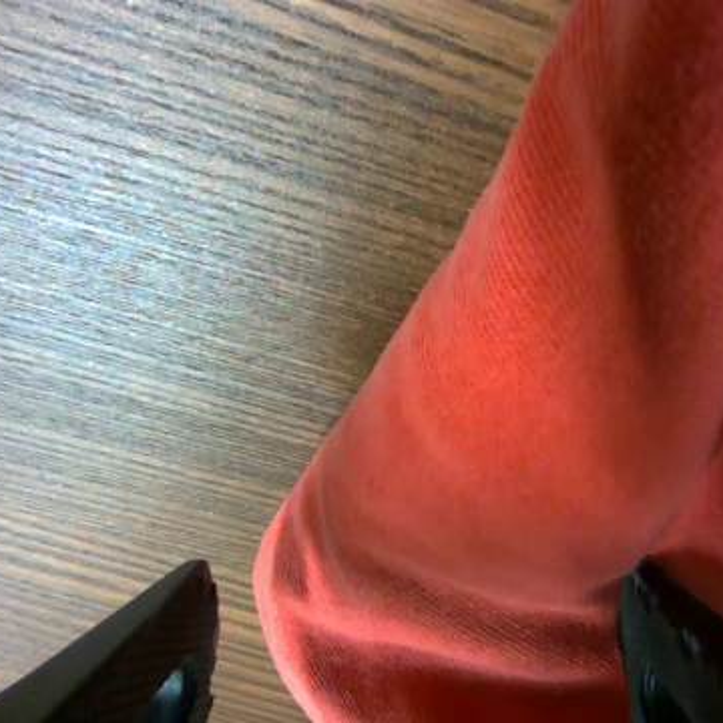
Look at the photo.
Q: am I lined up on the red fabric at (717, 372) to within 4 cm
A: no
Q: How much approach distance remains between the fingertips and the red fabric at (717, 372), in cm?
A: roughly 0.6 cm
